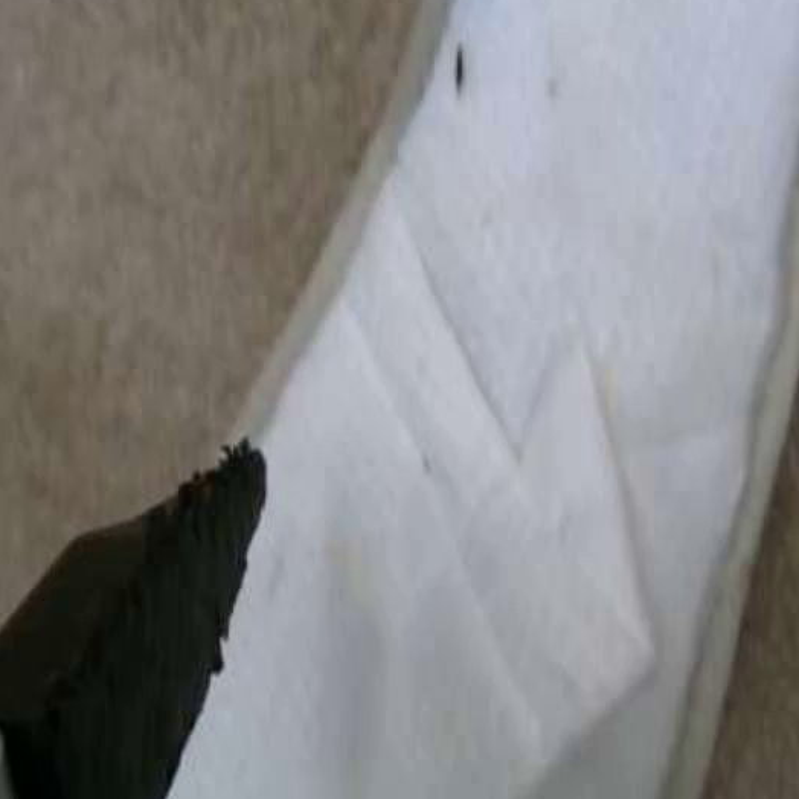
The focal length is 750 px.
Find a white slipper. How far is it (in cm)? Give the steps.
Pixel: (516, 415)
Edge pixels: (251, 405), (747, 562)
Span in pixels = sqrt((747 - 251)^2 + (562 - 405)^2) = 520 px
Real span: about 11.0 cm
Distance from the camera = focal length * real span / span in pixels = 750 * 11.0 / 520 = 15.9 cm
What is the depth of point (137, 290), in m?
0.17
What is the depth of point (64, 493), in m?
0.17
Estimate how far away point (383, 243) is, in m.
0.16
